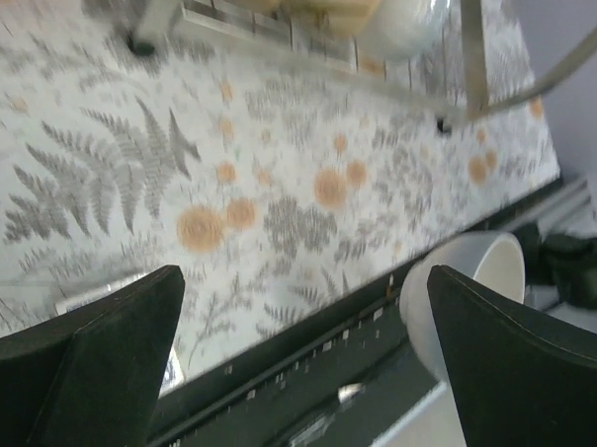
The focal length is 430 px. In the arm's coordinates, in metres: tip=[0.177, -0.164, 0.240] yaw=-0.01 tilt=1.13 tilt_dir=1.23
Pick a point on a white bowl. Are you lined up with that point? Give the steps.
White bowl: at (400, 32)
Spot straight below the gripper: (149, 275)
Error right in the picture ≈ 0.173 m
Error up in the picture ≈ 0.213 m
Picture right, in the arm's axes = (cos(yaw), sin(yaw)) = (cos(-0.01), sin(-0.01)) = (1.000, -0.010)
Picture up, in the arm's axes = (-sin(yaw), cos(yaw)) = (0.010, 1.000)
Move = error right × picture right + error up × picture up = 0.173 × (1.000, -0.010) + 0.213 × (0.010, 1.000) = (0.175, 0.211) m
Goal = tip + move = (0.177, -0.164) + (0.175, 0.211) = (0.352, 0.047) m
Distance to move = √(0.175² + 0.211²) = 0.274 m
Lined up (within 0.02 m)? 0.274 ≥ 0.02, so no
